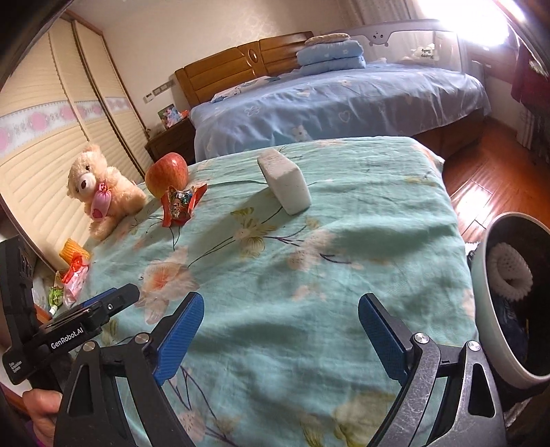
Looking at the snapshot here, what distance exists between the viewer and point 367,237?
0.165 metres

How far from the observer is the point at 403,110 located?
0.533 m

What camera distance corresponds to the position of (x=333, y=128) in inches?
19.50

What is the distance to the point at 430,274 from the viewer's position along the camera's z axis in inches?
4.85

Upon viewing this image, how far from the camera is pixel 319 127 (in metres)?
0.484

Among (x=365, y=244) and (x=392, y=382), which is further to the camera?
(x=365, y=244)

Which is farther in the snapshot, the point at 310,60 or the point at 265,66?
the point at 265,66

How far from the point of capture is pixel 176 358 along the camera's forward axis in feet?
0.240

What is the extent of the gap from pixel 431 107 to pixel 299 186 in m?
0.824

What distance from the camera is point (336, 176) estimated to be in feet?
0.801

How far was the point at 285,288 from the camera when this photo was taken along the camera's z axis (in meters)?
0.162

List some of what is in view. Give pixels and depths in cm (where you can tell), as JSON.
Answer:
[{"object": "blue bed", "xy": [337, 103], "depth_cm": 47.6}, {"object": "dark bin", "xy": [481, 285]}]

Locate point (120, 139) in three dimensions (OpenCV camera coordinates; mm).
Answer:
(-1286, -781, 1227)

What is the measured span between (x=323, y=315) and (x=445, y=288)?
0.300ft

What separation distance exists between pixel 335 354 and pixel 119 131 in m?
1.939

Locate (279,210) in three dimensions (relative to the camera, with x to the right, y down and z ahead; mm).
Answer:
(0, -28, 234)

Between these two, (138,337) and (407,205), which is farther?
(407,205)

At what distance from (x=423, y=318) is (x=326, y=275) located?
81 mm
